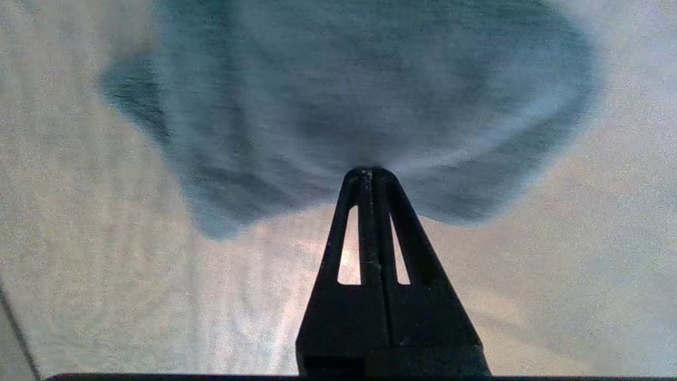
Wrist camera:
| lens-to-surface at column 167, row 132 distance | 153 millimeters |
| 3D dist the surface at column 198, row 365 to the surface at column 663, row 112 | 332 millimeters |
| dist the surface at column 158, row 126 to the surface at column 234, row 241 | 74 millimeters |
| depth to the surface at column 158, row 126 | 152 millimeters |
